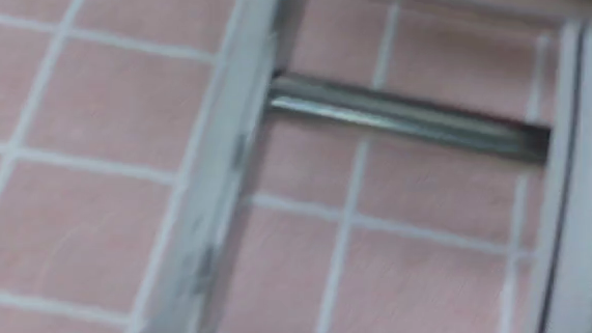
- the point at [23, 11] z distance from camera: 0.294m
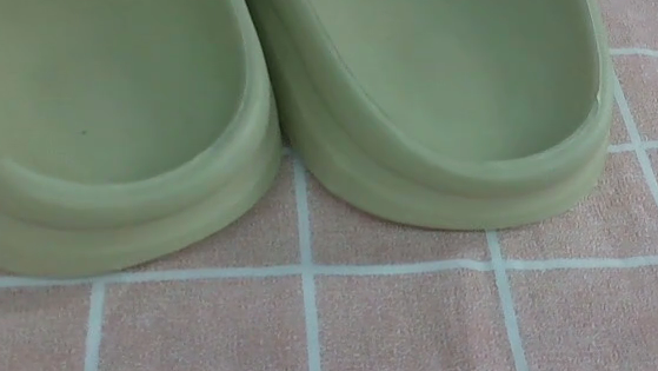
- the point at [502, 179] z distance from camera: 0.255m
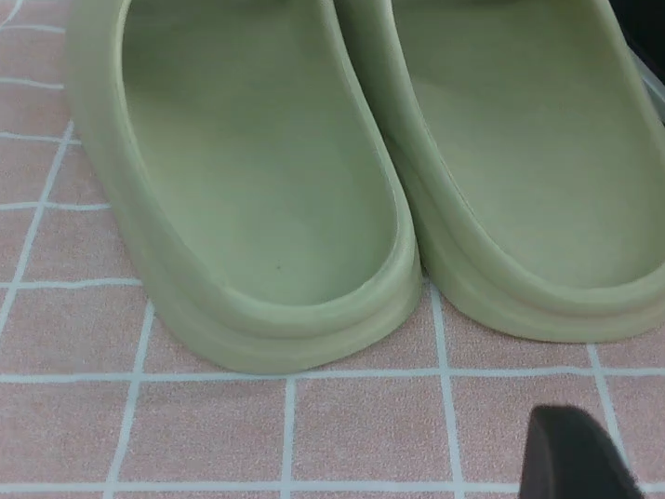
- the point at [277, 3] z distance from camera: 0.347m
